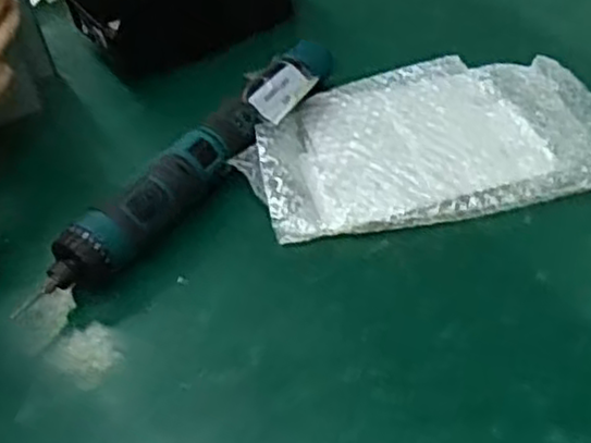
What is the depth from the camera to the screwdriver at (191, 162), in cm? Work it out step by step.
Opposite edges: (13, 316), (330, 54)
Actual size across the line of sight ≈ 27.3 cm
Apparent size = √((330 − 13)² + (316 − 54)²) = 411 px
Focal length ≈ 820 px
Depth = focal length × actual size ÷ apparent size = 820 × 27.3 ÷ 411 = 54.5 cm
